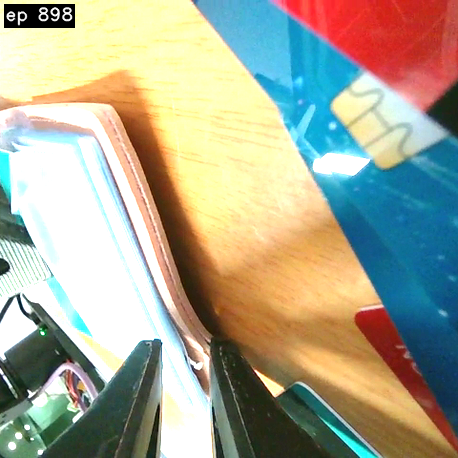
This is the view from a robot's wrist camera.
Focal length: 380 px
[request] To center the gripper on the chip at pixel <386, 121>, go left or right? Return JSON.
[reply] {"value": "right"}
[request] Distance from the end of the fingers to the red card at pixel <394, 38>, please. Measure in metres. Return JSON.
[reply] {"value_m": 0.083}
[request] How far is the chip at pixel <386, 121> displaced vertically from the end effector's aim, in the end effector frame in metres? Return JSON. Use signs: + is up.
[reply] {"up_m": 0.066}
